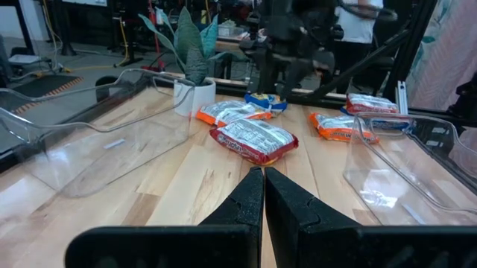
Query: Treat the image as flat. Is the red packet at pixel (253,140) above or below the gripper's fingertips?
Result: The red packet at pixel (253,140) appears above the gripper's fingertips in the image.
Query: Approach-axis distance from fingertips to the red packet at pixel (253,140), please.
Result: It's 31.2 cm.
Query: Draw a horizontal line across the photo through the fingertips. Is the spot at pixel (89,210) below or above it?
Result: In the photo, the spot at pixel (89,210) is below the fingertips.
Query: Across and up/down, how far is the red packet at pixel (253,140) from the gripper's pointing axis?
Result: It's 1.2 cm right and 10.1 cm down.
